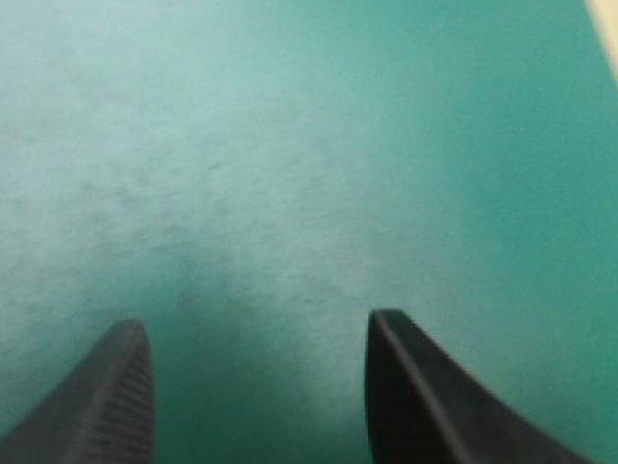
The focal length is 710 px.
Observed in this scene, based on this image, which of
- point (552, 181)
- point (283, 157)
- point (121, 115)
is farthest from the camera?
point (552, 181)

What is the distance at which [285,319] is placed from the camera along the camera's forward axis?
39.1cm

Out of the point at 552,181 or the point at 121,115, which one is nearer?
the point at 121,115

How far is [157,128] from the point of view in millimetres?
367

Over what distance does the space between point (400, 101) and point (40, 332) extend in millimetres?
317

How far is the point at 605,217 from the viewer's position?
0.673 meters

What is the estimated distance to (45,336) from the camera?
0.300 meters

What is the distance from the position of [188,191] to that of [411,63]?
0.249 m

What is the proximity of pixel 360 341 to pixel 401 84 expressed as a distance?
206mm

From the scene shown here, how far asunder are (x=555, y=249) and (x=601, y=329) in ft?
0.242

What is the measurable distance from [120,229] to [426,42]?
33.0 centimetres

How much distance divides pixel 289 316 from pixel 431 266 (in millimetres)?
133

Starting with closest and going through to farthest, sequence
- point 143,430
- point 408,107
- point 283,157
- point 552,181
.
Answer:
point 143,430
point 283,157
point 408,107
point 552,181

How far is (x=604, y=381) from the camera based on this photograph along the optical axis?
584 mm

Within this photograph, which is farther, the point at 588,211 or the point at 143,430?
the point at 588,211

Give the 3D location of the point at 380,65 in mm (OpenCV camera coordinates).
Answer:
(52, -122, 517)

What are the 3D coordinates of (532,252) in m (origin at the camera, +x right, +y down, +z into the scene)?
(0.172, 0.015, 0.574)

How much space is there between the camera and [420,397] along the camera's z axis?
0.091m

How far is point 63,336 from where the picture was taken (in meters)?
0.306

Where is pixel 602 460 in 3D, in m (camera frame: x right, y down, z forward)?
(0.209, 0.162, 0.547)

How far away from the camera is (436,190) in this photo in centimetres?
51.7

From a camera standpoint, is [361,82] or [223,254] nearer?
[223,254]

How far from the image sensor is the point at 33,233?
0.308 meters
